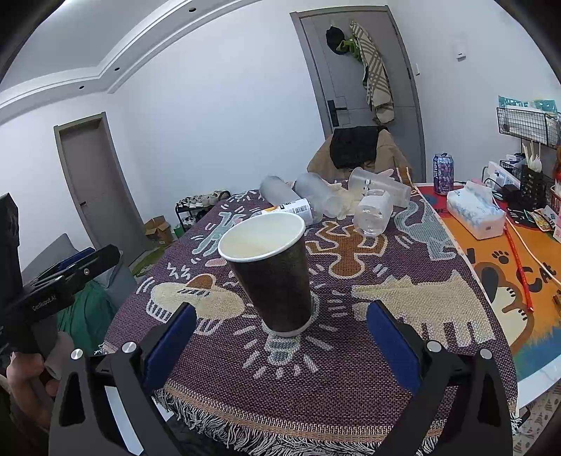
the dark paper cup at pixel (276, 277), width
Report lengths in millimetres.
71 mm

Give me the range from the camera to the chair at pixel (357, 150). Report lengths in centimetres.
98.1 cm

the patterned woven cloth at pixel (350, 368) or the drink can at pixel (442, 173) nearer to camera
the patterned woven cloth

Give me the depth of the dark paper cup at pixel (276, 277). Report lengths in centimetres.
18.9 cm

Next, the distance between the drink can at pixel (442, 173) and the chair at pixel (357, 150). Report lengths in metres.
0.607 m

